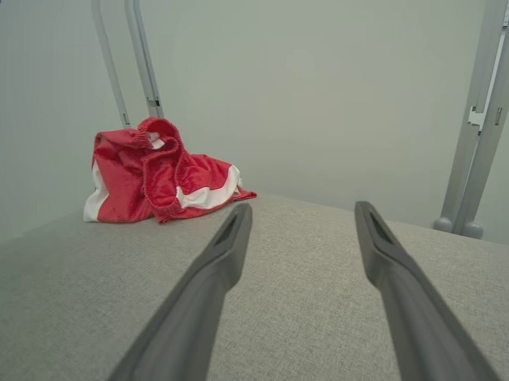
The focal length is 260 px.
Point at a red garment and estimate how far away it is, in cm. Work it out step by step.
Position in the image: (156, 180)
Edges: (92, 168), (239, 171)
Span in pixels = √((239 − 92)² + (171 − 168)²) = 147 px
Actual span ≈ 24.0 cm
Depth = focal length × actual span ÷ span in pixels = 260 × 24.0 ÷ 147 = 42.4 cm
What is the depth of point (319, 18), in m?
0.594
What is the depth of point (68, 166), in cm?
75.2
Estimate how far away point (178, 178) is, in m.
0.409
